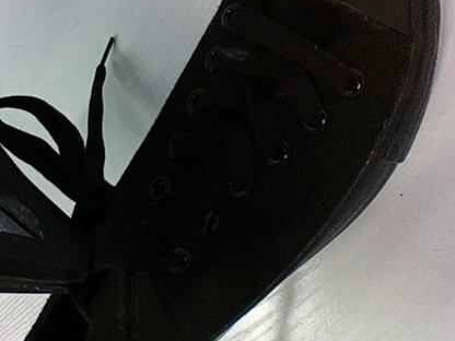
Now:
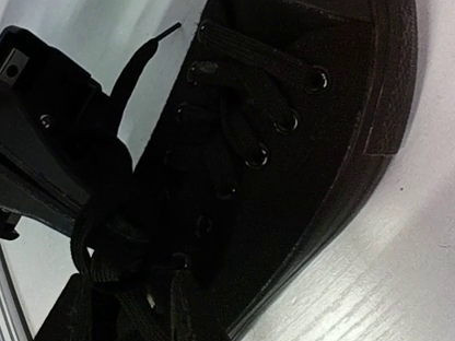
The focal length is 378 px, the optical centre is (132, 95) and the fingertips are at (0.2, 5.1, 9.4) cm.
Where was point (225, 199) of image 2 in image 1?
[238, 196]
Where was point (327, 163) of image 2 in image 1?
[349, 166]
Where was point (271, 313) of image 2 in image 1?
[259, 312]
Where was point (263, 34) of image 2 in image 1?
[301, 29]
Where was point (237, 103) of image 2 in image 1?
[266, 95]
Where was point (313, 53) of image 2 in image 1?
[352, 55]
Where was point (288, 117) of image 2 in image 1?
[317, 116]
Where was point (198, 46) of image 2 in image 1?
[221, 31]
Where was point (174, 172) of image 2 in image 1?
[182, 163]
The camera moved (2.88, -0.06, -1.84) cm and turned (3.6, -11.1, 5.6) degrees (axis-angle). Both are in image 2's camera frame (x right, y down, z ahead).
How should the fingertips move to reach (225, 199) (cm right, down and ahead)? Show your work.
Same point in image 1: (238, 196)
Lens distortion: small
Corrected for the turn = (238, 196) rotated by (-3.6, 11.1, -5.6) degrees = (338, 216)
Disparity in x = 338 - 225 = 113 px
Pixels from centre = 338 - 132 = 206 px
Depth = (focal length * move right - pixels from centre * move ahead) / disparity = (378 * 2.88 - 206 * (-1.84)) / 113 = (1088.64 - (-379.04)) / 113 = 1467.68 / 113 = 13.0 cm
Right of the camera ~ 3.4 cm
Down from the camera ~ 3.7 cm
Offset = (right, down, depth) - fingertips = (3.4, 3.7, 13.0) - (0.2, 5.1, 9.4) = (3.2, -1.4, 3.6) cm
Would closing now pinch that exact spot? no
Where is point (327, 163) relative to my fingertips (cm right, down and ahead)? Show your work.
Same point in image 1: (349, 166)
Lens distortion: too large to triangulate
Depth by eye ~ 10.6 cm
Right of the camera ~ 6.1 cm
Down from the camera ~ 2.1 cm
Offset = (right, down, depth) - fingertips = (6.1, 2.1, 10.6) - (0.2, 5.1, 9.4) = (5.9, -3.0, 1.2) cm
Would closing now pinch that exact spot? no
